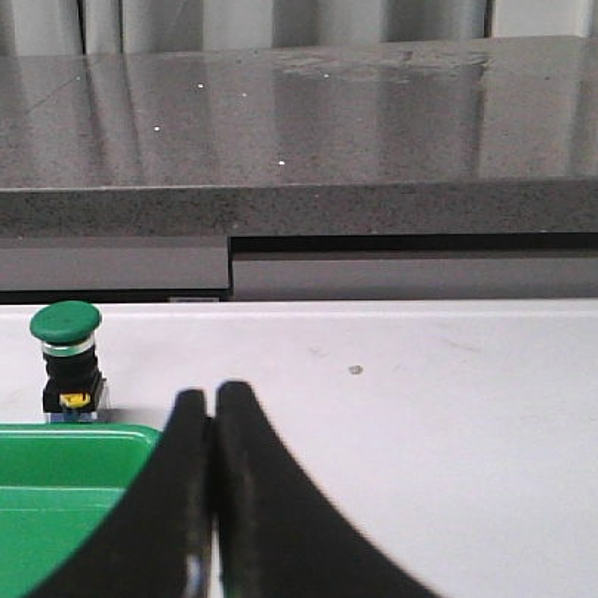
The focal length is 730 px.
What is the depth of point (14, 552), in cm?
34.7
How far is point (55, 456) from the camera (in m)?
0.385
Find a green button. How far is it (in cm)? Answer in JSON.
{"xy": [68, 321], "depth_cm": 39.5}
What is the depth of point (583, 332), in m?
0.499
